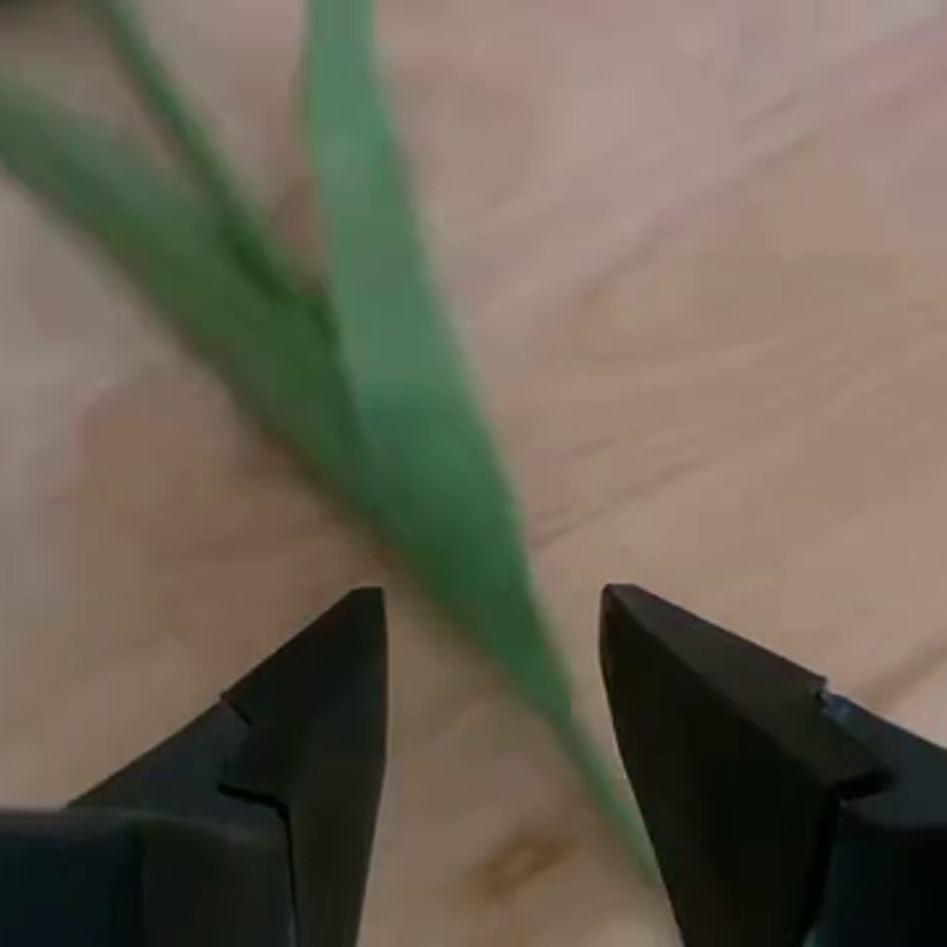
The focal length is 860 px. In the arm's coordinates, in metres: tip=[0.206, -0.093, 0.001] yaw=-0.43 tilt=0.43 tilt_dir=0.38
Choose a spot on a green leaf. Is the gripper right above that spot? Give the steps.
Green leaf: pixel (451, 530)
Going straight down, the gripper lands at: (455, 613)
Error right in the image ≈ -0.002 m
Error up in the image ≈ 0.012 m
Image right, in the arm's axes = (cos(yaw), sin(yaw)) = (cos(-0.43), sin(-0.43)) = (0.909, -0.417)
Image up, in the arm's axes = (-sin(yaw), cos(yaw)) = (0.417, 0.909)
Move = error right × image right + error up × image up = -0.002 × (0.909, -0.417) + 0.012 × (0.417, 0.909) = (0.003, 0.012) m
Target = tip + move = (0.206, -0.093) + (0.003, 0.012) = (0.209, -0.081) m
Distance to move = √(0.003² + 0.012²) = 0.012 m
Lined up (within 0.02 m)? 0.012 < 0.02, so yes
